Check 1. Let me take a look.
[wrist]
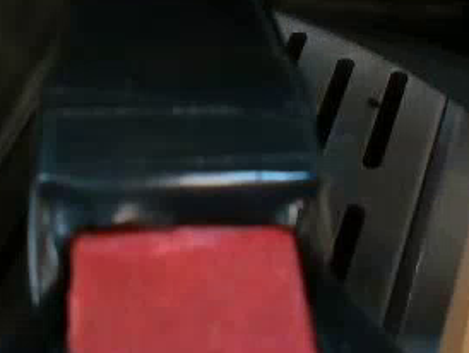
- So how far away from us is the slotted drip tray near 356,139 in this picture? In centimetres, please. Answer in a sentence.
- The slotted drip tray near 356,139 has a depth from the camera of 28.6 centimeters.
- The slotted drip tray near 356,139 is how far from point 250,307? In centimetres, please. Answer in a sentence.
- The slotted drip tray near 356,139 lies at a distance from point 250,307 of about 19.6 centimeters.
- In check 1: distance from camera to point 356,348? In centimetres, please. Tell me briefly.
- The range from the camera to point 356,348 is 9.0 centimeters.
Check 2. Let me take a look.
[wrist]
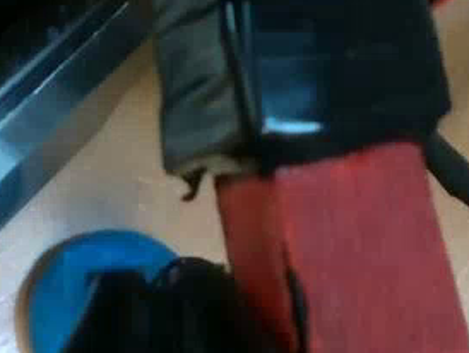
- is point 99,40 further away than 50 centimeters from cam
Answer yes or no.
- No
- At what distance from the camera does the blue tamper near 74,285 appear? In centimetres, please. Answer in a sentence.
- The camera is separated from the blue tamper near 74,285 by 27.6 centimeters.
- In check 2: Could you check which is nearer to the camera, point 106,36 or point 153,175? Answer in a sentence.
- Checking point 106,36 against point 153,175, the one with less depth is point 106,36.
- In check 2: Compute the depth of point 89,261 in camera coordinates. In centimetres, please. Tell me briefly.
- The camera's distance to point 89,261 comes out to 28.1 centimeters.
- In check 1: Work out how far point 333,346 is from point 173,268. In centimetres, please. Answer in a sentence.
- In the real scene, point 333,346 and point 173,268 are separated by 1.6 centimeters, point to point.
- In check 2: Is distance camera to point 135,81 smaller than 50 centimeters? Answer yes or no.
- Yes
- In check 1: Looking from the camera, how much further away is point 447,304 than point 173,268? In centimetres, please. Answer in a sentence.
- The depth of point 447,304 exceeds that of point 173,268 by 16.4 centimeters.
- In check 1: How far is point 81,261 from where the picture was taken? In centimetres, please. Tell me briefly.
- The z-distance from the camera to point 81,261 is 9.7 centimeters.
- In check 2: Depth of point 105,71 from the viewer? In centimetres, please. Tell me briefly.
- From the lens, point 105,71 is about 25.5 centimeters away.
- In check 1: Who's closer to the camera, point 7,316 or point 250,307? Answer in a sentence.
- Of point 7,316 and point 250,307, the one in front from the camera's view is point 250,307.
